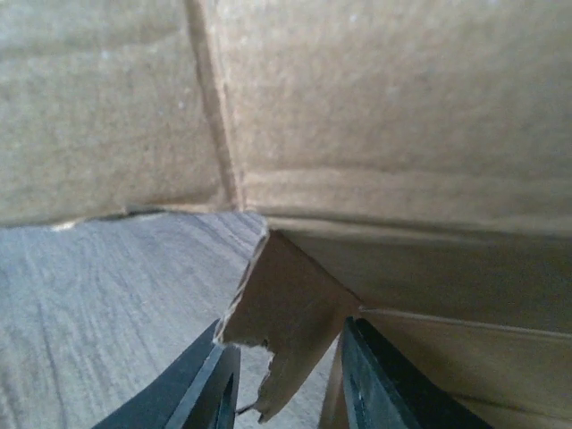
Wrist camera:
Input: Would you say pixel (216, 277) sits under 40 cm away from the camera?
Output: yes
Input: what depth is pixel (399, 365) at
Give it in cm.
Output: 6.8 cm
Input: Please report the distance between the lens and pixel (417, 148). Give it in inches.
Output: 1.6 in
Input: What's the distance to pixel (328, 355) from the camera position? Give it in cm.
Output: 18.7 cm
